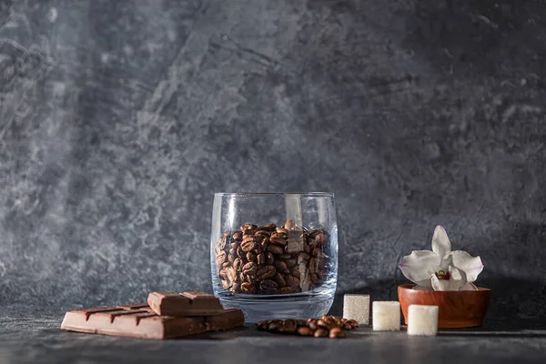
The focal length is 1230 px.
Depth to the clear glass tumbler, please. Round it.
79 cm
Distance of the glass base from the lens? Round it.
79 cm
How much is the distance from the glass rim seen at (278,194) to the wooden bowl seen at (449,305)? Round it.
13 cm
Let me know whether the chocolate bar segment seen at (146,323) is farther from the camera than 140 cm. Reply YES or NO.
NO
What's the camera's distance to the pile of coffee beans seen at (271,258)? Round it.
78 cm
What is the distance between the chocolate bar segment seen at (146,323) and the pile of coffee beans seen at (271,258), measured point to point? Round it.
10 cm
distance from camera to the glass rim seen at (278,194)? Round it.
81 cm
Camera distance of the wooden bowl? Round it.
78 cm
